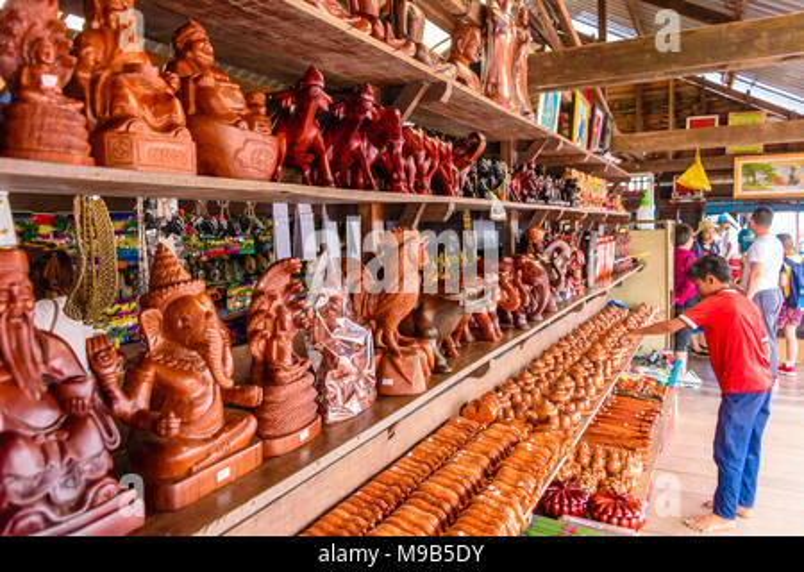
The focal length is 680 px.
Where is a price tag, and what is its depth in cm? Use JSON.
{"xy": [281, 231], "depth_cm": 143.5}
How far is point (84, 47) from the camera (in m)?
0.982
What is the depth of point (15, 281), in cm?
89.4
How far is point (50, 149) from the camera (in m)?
0.897
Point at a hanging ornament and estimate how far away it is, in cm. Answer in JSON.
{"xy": [93, 261], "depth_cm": 107.2}
